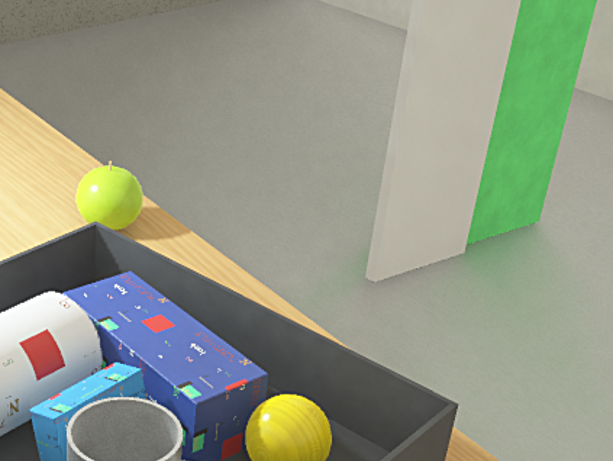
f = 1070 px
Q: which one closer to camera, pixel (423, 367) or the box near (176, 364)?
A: The box near (176, 364).
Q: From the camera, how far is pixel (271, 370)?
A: 93.3 centimeters.
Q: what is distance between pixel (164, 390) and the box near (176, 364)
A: 2.4 centimeters.
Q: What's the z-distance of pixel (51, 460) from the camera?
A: 77.0 centimeters.
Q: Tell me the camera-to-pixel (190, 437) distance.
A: 80.7 centimeters.
